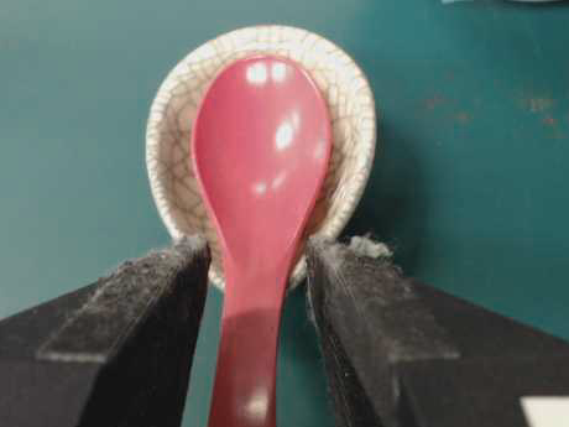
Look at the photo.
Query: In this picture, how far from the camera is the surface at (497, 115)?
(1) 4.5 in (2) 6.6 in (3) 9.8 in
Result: (3) 9.8 in
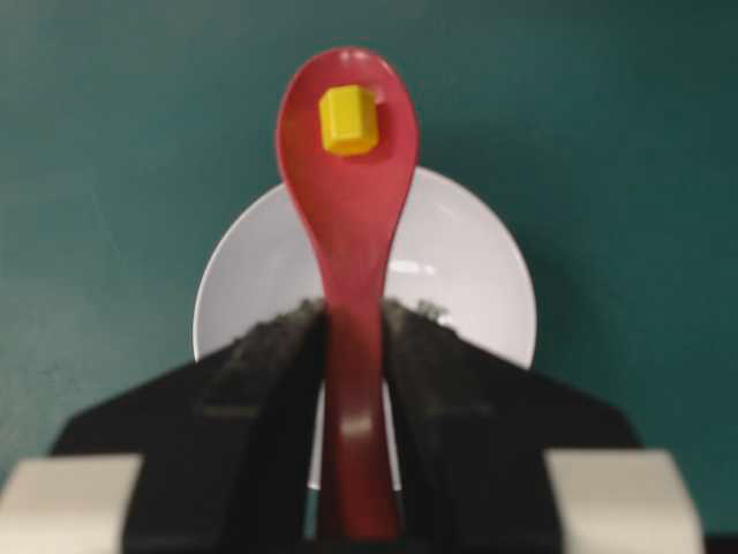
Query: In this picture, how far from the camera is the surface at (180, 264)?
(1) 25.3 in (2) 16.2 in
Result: (2) 16.2 in
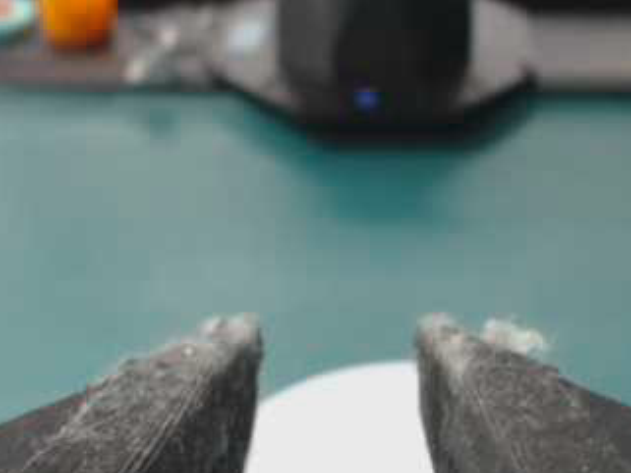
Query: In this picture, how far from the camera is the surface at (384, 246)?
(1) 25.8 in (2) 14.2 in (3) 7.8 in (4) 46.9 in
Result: (1) 25.8 in
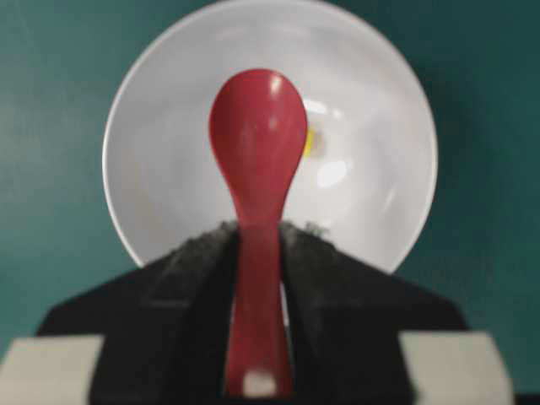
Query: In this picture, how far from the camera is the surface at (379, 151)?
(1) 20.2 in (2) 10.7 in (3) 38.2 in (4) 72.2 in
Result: (2) 10.7 in
